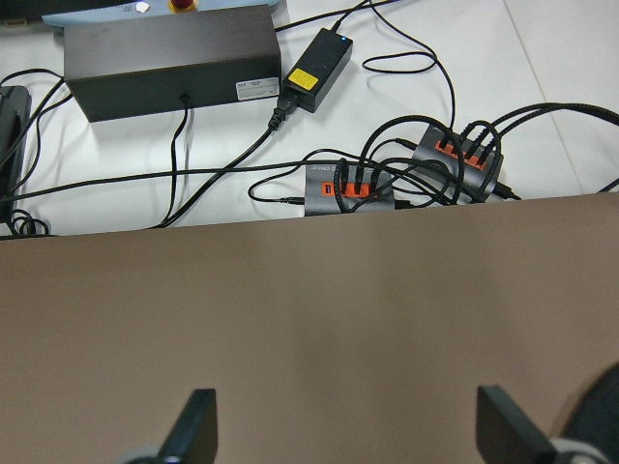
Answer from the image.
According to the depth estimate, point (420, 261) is 37.9 centimetres from the camera.
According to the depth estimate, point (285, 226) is 38.0 centimetres from the camera.
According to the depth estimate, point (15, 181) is 44.1 centimetres from the camera.
